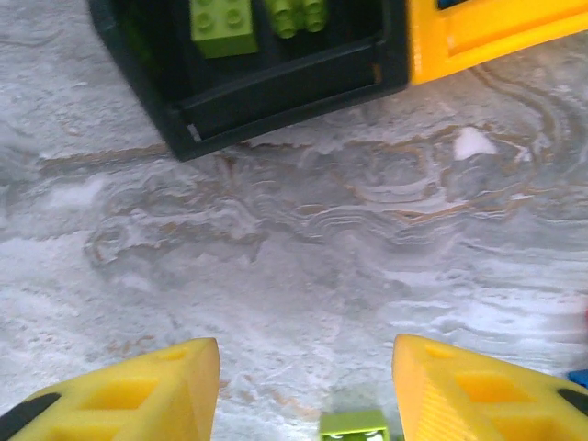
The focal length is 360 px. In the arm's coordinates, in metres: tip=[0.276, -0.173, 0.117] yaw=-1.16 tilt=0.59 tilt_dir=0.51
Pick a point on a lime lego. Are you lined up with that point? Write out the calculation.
Lime lego: pixel (355, 425)
Where the gripper would land: (315, 313)
Error right in the image ≈ 0.019 m
Error up in the image ≈ -0.050 m
Image right, in the arm's axes = (cos(yaw), sin(yaw)) = (cos(-1.16), sin(-1.16)) = (0.399, -0.917)
Image up, in the arm's axes = (-sin(yaw), cos(yaw)) = (0.917, 0.399)
Move = error right * image right + error up * image up = 0.019 * (0.399, -0.917) + (-0.050) * (0.917, 0.399) = (-0.038, -0.037) m
Target = tip + move = (0.276, -0.173) + (-0.038, -0.037) = (0.238, -0.210) m
Length of the move = sqrt((-0.038)^2 + (-0.037)^2) = 0.053 m
Lined up (within 0.02 m)? 0.053 >= 0.02, so no
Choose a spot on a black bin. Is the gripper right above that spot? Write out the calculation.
Black bin: pixel (276, 87)
Where the gripper would land: (315, 313)
Error right in the image ≈ -0.016 m
Error up in the image ≈ 0.105 m
Image right, in the arm's axes = (cos(yaw), sin(yaw)) = (cos(-1.16), sin(-1.16)) = (0.399, -0.917)
Image up, in the arm's axes = (-sin(yaw), cos(yaw)) = (0.917, 0.399)
Move = error right * image right + error up * image up = -0.016 * (0.399, -0.917) + 0.105 * (0.917, 0.399) = (0.090, 0.057) m
Target = tip + move = (0.276, -0.173) + (0.090, 0.057) = (0.366, -0.116) m
Length of the move = sqrt(0.090^2 + 0.057^2) = 0.107 m
Lined up (within 0.02 m)? 0.107 >= 0.02, so no
